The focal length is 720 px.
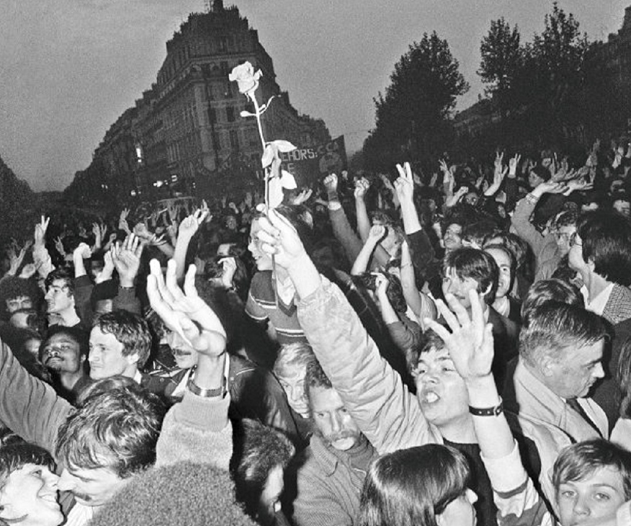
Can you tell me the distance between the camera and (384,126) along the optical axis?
85.4 ft

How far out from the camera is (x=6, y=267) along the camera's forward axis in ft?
31.8

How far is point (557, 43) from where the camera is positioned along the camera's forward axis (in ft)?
77.2

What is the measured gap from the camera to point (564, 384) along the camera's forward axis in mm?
2781

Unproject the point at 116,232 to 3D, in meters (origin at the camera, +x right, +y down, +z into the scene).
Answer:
(-3.37, -0.51, 12.28)

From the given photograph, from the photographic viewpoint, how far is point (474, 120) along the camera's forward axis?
25017 millimetres

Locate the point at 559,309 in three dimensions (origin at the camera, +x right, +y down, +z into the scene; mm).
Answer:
(958, 182, 2841)

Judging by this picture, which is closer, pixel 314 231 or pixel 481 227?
pixel 481 227

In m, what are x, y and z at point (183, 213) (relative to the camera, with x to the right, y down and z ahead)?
(-3.25, -1.23, 17.80)

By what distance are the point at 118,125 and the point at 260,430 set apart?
24.9 meters

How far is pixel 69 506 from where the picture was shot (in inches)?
93.9

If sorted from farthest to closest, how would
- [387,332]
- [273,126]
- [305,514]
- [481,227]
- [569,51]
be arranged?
[273,126] → [569,51] → [481,227] → [387,332] → [305,514]

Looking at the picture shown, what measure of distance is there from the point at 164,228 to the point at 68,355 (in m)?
7.23

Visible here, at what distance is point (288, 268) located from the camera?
2.06 m

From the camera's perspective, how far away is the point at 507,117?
23.3m

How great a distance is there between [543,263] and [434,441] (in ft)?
11.9

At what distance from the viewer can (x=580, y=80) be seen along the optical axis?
23.4m

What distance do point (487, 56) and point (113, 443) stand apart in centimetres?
2440

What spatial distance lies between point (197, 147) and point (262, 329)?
3456 cm

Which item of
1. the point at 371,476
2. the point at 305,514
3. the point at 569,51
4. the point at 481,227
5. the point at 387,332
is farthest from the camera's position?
the point at 569,51

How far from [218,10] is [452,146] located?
1828 centimetres

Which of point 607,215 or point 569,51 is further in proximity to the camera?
point 569,51

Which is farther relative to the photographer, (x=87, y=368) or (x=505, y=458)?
(x=87, y=368)
